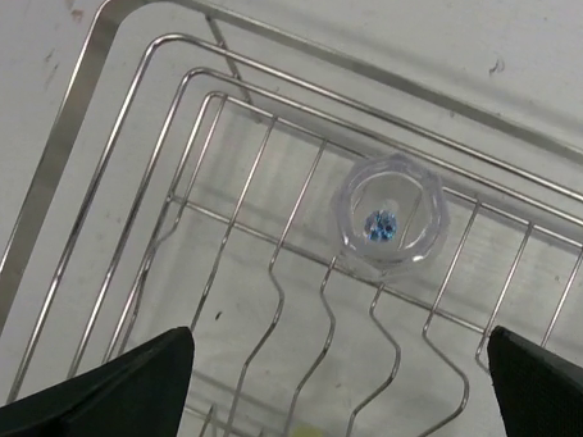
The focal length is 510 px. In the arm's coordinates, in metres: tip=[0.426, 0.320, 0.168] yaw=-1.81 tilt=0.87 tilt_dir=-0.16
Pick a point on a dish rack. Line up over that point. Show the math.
Dish rack: pixel (195, 228)
Spot straight below the gripper: (364, 289)
Error right in the image: about -0.104 m
Error up in the image: about 0.036 m
Image right, in the arm's axes = (cos(yaw), sin(yaw)) = (cos(-1.81), sin(-1.81)) = (-0.237, -0.972)
Image up, in the arm's axes = (-sin(yaw), cos(yaw)) = (0.972, -0.237)
Move = error right * image right + error up * image up = -0.104 * (-0.237, -0.972) + 0.036 * (0.972, -0.237) = (0.060, 0.093) m
New position = tip + move = (0.426, 0.320) + (0.060, 0.093) = (0.486, 0.413) m
Distance to move = sqrt(0.060^2 + 0.093^2) = 0.111 m
Lined up before moving (within 0.02 m)? 0.111 >= 0.02, so no
